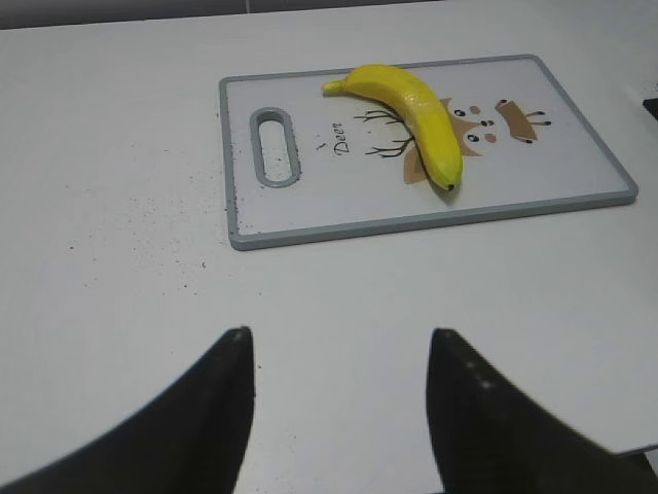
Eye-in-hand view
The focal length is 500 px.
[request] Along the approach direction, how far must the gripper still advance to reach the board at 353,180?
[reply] 0.342 meters.
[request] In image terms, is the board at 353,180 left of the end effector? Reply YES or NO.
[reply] NO.
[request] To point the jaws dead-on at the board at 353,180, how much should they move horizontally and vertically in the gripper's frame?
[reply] Right by 0.016 meters and down by 0.043 meters.
